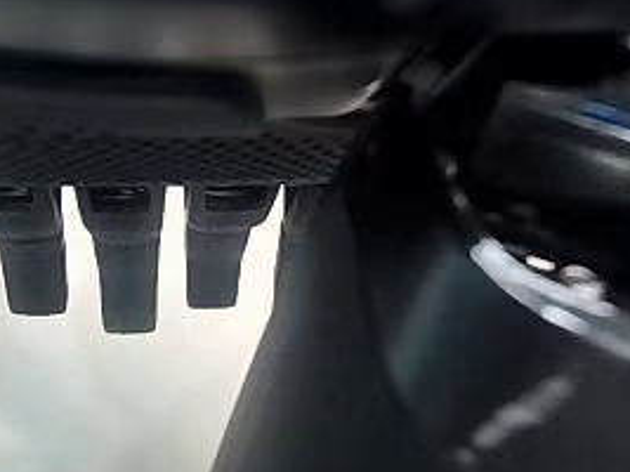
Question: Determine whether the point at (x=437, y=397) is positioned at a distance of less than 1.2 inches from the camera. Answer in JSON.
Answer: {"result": false}

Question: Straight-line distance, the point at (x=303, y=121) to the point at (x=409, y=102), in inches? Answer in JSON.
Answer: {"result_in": 0.5}

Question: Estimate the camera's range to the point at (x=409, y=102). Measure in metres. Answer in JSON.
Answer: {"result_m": 0.072}

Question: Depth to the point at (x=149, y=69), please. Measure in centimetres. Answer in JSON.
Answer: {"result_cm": 6.3}

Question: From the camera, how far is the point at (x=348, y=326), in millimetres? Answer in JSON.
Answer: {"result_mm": 68}

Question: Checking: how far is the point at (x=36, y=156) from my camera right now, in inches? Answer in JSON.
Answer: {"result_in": 3.2}

